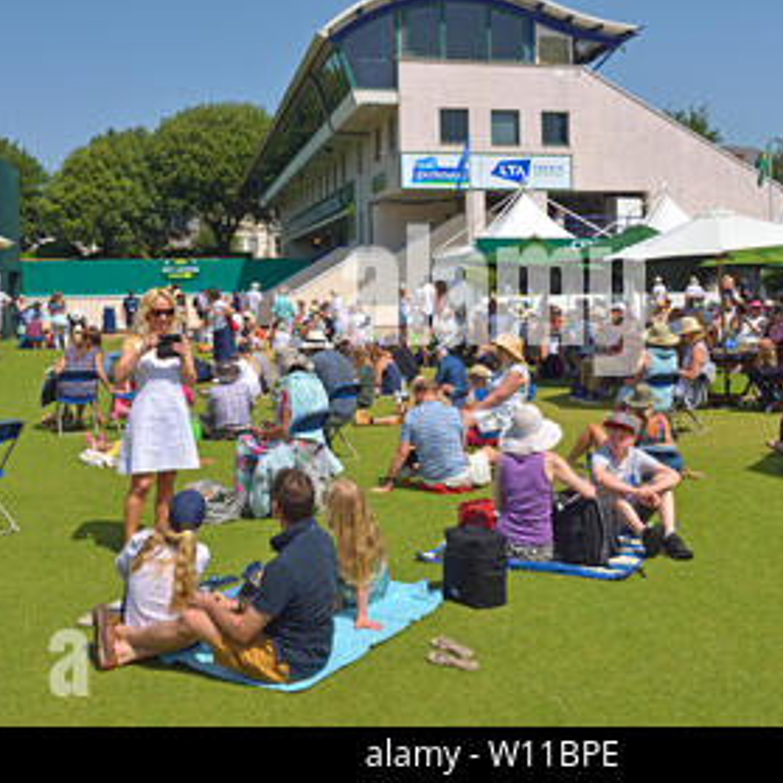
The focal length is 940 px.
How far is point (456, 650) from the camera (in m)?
4.777
